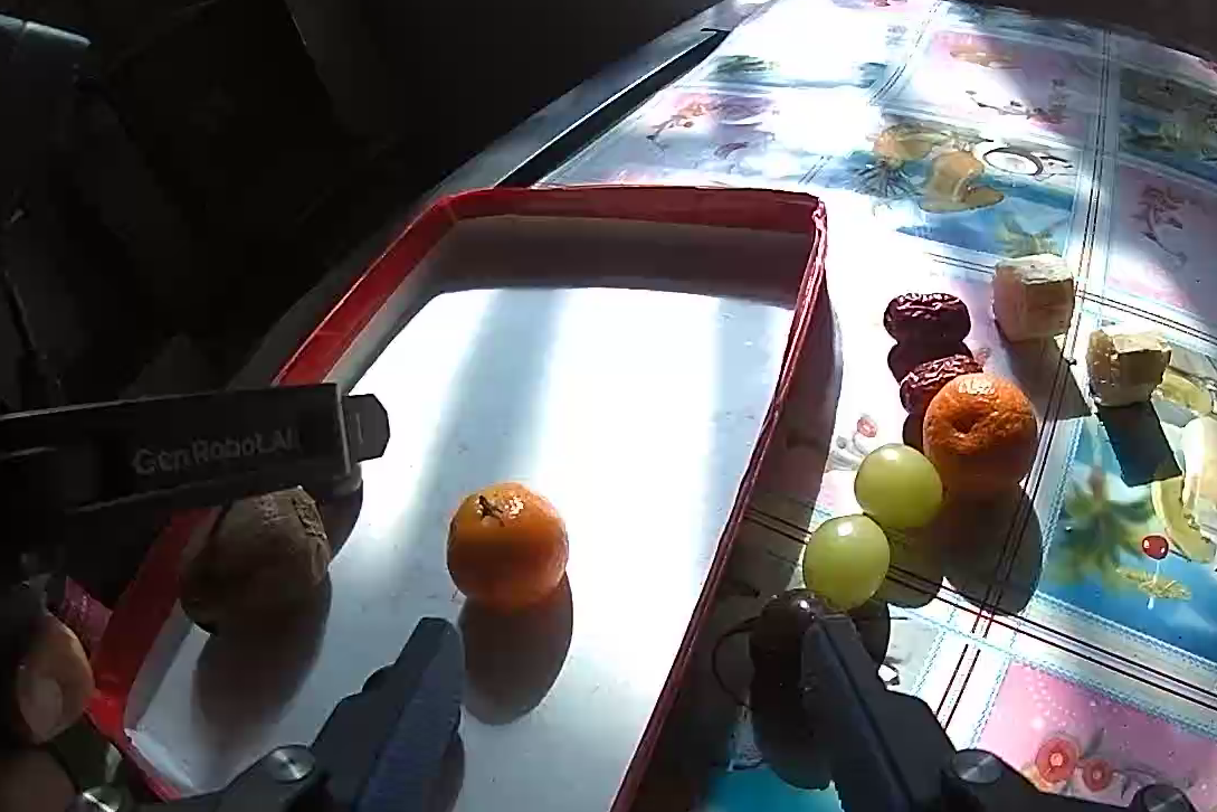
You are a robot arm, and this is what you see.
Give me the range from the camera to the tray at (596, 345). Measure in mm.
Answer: About 275 mm
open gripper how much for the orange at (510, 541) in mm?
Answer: About 34 mm
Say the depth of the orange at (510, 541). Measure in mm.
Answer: About 185 mm
